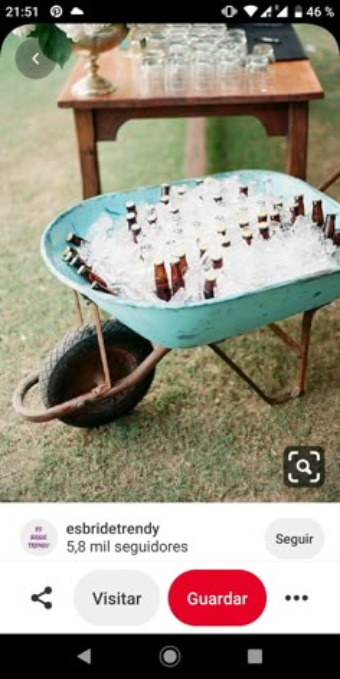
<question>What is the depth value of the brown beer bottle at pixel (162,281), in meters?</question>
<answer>~3.998 m.</answer>
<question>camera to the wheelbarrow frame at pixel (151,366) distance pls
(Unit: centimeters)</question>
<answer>~416.4 cm.</answer>
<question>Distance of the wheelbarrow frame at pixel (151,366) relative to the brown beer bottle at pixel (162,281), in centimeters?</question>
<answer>~33.2 cm.</answer>
